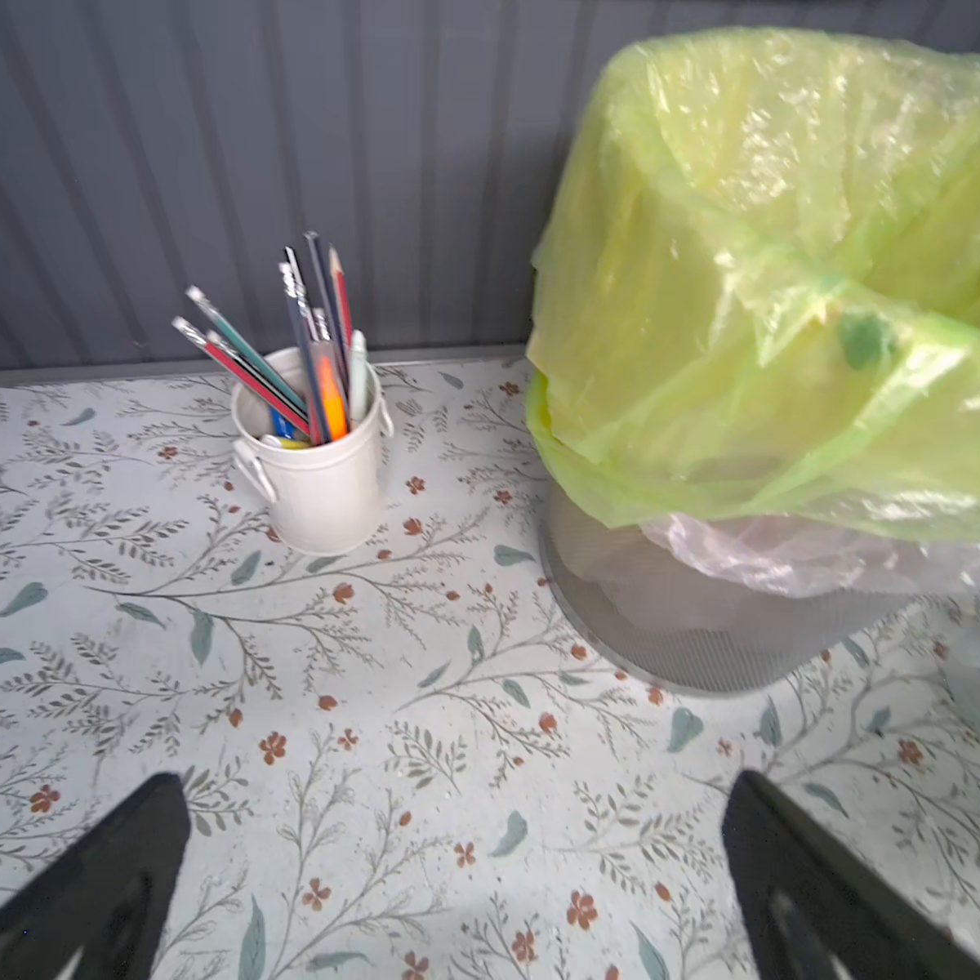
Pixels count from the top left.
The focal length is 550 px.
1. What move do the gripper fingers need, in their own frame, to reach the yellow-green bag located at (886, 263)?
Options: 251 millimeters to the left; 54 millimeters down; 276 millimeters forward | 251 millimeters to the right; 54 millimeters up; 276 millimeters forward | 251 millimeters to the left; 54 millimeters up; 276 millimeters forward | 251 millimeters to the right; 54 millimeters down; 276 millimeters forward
251 millimeters to the right; 54 millimeters up; 276 millimeters forward
